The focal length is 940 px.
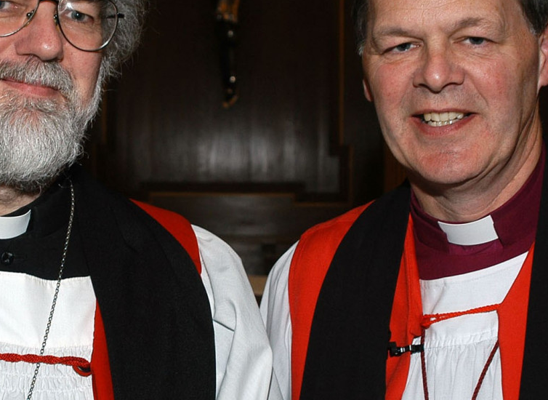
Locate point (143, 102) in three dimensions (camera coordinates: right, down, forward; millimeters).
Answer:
(-809, -606, 5750)

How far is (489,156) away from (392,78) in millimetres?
285

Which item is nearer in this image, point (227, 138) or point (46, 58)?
point (46, 58)

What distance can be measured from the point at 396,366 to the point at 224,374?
0.47m

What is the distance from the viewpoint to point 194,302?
6.87 ft

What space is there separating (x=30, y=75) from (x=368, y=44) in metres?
0.83

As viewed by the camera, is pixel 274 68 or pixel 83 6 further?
pixel 274 68

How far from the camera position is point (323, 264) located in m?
2.57

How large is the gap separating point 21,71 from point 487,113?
1042 mm

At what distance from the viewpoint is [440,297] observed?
234 centimetres

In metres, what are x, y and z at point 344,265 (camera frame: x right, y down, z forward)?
(0.19, 0.17, 2.53)

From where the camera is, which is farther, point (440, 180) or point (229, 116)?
point (229, 116)

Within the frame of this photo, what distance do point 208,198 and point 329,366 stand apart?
339cm

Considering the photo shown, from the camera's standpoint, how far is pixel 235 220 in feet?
18.6

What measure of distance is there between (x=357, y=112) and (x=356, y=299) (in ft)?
11.3

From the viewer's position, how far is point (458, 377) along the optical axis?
2221 millimetres

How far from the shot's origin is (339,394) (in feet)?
7.55

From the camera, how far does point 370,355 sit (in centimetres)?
232

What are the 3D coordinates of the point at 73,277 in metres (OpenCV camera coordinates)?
(-0.46, 0.18, 2.13)

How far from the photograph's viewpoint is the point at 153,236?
7.24ft

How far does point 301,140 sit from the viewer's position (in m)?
5.79
